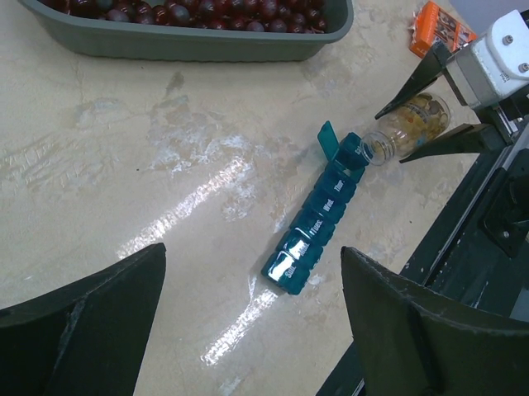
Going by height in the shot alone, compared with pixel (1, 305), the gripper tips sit higher.
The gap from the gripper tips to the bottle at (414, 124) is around 250mm.
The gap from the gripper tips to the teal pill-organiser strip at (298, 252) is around 171mm.
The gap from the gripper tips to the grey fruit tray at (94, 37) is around 258mm.
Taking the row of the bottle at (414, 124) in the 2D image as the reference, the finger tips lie below it.
